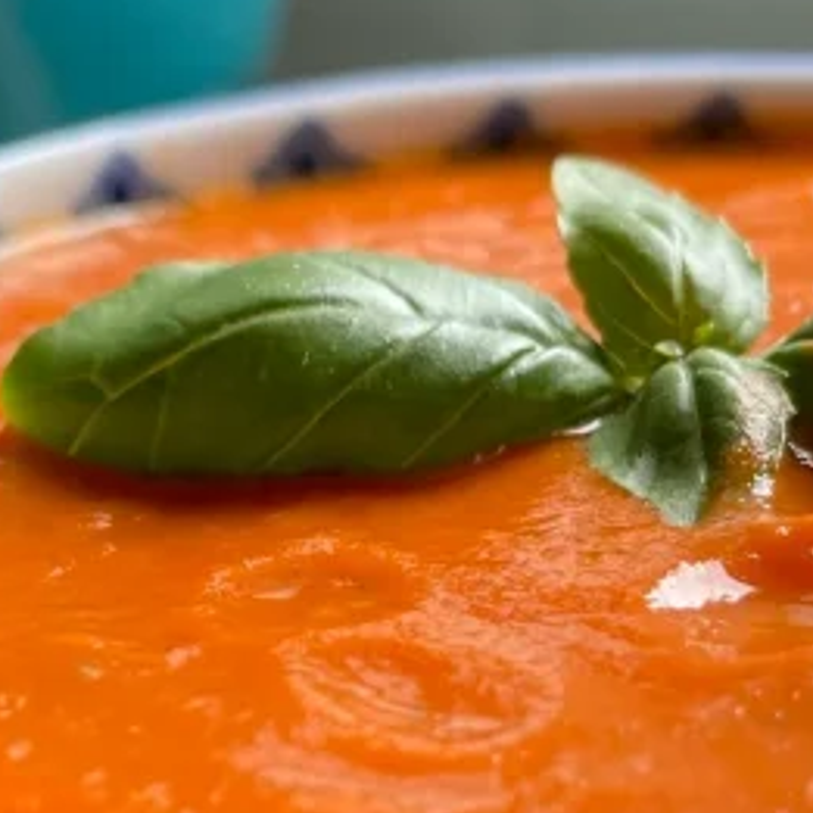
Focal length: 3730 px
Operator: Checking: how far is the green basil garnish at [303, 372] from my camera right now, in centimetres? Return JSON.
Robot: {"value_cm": 29.8}
